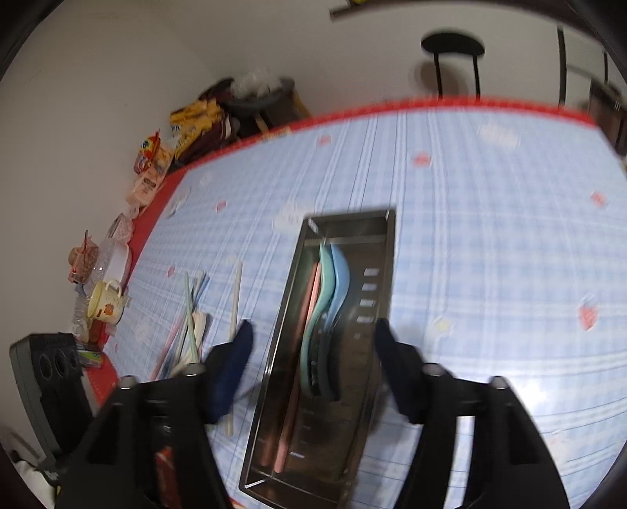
(1) Is the yellow mug at (x=107, y=302) further back in the scene than the blue spoon at (x=331, y=285)?
Solution: Yes.
(2) Is the point at (x=348, y=206) further back in the scene than the point at (x=463, y=358)?
Solution: Yes.
(3) Is the point at (x=135, y=385) further back in the scene than the point at (x=401, y=190)?
Solution: No.
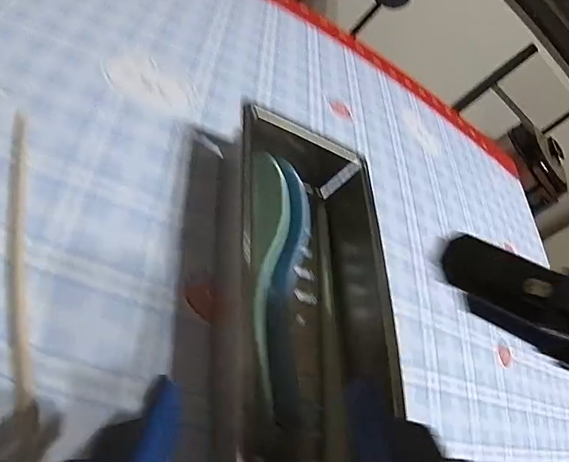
(4) Is the point at (x=490, y=126) further back in the scene than the long steel utensil tray at (x=375, y=289)?
Solution: Yes.
(5) Is the point at (x=387, y=234) further back in the scene than the blue spoon at (x=287, y=261)?
Solution: Yes.
(6) Is the point at (x=216, y=190) further back in the scene than the point at (x=167, y=325)?
Solution: Yes.
